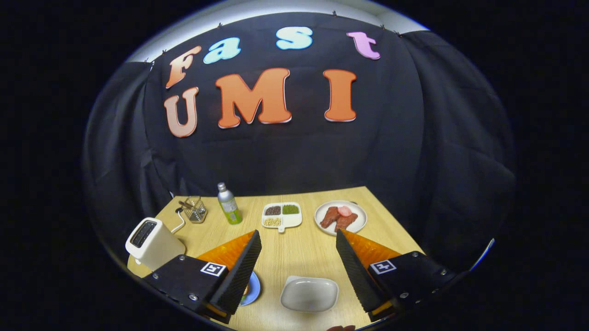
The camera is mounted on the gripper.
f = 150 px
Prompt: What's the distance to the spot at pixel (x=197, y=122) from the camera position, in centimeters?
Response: It's about 63.2 cm away.

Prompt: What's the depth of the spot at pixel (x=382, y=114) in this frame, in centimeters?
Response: That's 63.0 cm.

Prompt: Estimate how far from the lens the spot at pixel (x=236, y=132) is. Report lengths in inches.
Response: The depth is 26.4 in.

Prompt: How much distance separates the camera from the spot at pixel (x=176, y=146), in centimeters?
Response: It's 69.5 cm away.

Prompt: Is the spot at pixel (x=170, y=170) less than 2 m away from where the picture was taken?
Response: yes

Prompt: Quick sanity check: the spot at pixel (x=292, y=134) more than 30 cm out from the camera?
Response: yes

